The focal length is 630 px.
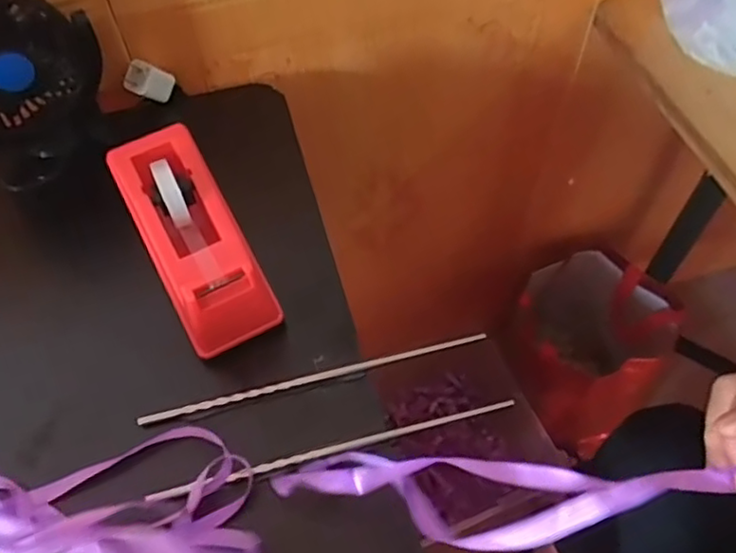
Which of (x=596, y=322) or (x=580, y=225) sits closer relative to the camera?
(x=580, y=225)

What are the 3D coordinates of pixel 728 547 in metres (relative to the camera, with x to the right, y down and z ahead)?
(0.281, 0.211, 0.502)

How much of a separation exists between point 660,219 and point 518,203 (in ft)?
0.892

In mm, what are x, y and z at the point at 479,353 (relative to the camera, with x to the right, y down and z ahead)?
(189, 131, 1086)

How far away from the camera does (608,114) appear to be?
0.772 meters

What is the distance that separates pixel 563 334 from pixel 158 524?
987mm

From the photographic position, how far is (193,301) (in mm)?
370

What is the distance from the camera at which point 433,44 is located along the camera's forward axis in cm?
63.1

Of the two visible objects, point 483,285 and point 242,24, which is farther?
point 483,285

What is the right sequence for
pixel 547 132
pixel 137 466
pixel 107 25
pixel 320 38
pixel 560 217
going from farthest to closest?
pixel 560 217 → pixel 547 132 → pixel 320 38 → pixel 107 25 → pixel 137 466

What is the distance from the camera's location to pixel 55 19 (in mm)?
453

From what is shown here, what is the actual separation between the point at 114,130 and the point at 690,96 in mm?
507

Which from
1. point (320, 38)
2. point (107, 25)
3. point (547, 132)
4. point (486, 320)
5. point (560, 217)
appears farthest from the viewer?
point (486, 320)

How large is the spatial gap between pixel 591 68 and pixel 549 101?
0.059 m

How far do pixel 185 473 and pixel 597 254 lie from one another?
33.00 inches

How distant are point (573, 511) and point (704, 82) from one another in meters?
0.456

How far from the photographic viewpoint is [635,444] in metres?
0.693

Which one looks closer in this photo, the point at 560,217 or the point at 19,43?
the point at 19,43

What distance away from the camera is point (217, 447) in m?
0.375

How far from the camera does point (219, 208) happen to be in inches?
16.34

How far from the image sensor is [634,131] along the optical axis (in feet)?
2.711

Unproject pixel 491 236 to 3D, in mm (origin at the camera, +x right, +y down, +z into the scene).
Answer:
(185, -60, 957)

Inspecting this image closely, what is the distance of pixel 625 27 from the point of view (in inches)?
24.47
